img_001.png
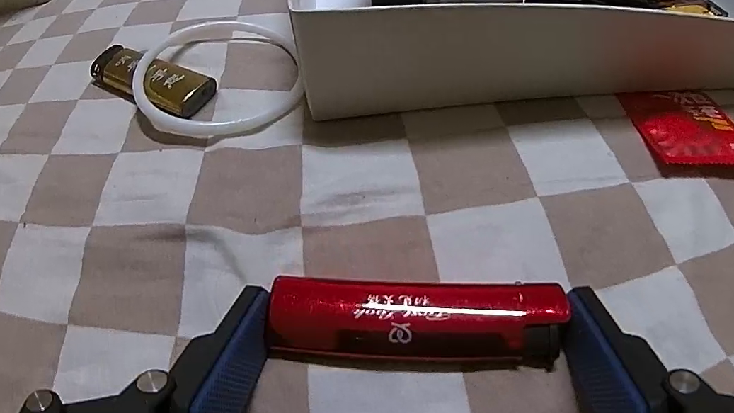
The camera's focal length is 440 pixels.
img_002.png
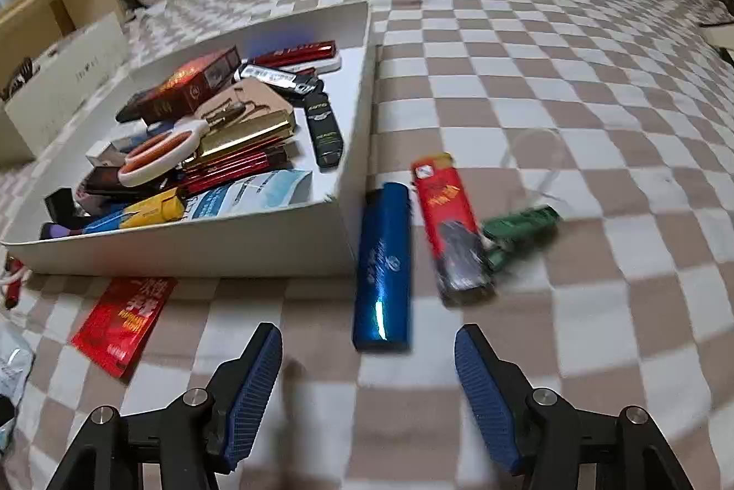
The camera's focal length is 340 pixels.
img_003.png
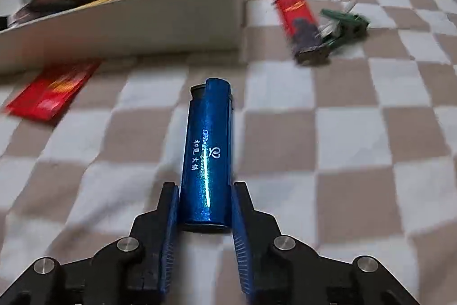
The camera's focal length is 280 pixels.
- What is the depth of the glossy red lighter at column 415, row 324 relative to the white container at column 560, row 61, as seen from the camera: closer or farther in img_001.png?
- closer
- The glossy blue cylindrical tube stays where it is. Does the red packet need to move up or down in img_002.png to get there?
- up
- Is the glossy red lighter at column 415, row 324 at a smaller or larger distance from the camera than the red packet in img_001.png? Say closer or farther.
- closer
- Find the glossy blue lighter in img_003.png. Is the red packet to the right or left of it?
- left
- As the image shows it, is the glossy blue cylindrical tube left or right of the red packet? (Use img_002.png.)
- right
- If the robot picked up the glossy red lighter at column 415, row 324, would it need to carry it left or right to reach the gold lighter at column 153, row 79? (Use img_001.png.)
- left
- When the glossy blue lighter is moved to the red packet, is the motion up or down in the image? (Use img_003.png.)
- up
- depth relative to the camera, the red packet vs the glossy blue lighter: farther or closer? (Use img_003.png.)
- farther
